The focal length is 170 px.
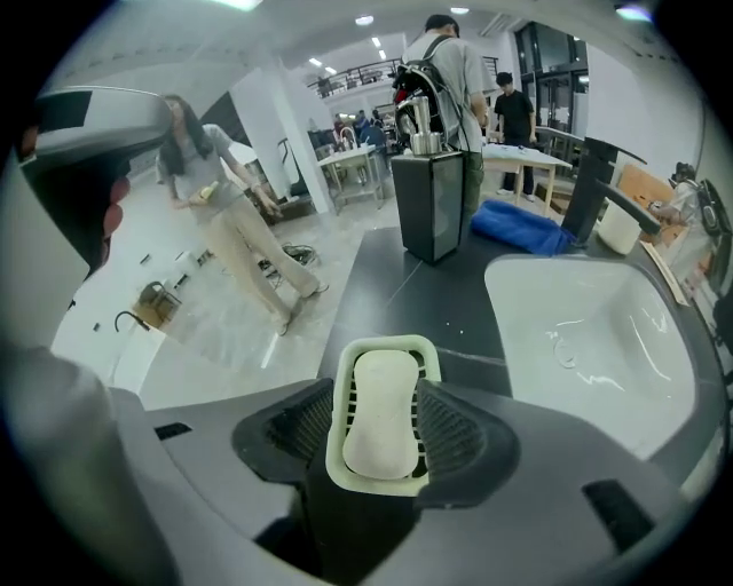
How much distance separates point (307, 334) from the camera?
50.07 inches

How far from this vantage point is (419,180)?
158 millimetres

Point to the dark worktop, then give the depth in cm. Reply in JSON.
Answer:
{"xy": [426, 301], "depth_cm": 20.4}

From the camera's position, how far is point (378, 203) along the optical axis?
7.826 feet

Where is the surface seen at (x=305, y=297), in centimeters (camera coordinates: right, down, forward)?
(-59.4, 0.2, 153.7)

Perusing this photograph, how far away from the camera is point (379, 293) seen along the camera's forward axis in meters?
0.228

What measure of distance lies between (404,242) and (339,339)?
0.167 metres

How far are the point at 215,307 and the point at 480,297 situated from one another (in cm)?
282.7

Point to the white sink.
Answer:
[586,345]

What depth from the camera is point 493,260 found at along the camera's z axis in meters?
0.218

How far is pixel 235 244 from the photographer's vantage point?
2.689ft

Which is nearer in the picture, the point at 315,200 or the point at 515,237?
the point at 515,237

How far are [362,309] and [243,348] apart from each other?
165.5 centimetres

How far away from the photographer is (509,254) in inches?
8.57

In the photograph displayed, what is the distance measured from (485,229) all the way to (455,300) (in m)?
0.147

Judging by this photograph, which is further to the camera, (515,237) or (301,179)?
(301,179)

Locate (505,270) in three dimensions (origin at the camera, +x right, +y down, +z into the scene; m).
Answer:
(0.187, -0.036, 0.203)

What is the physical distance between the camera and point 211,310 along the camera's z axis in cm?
190.2

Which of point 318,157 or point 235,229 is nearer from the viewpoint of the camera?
point 235,229
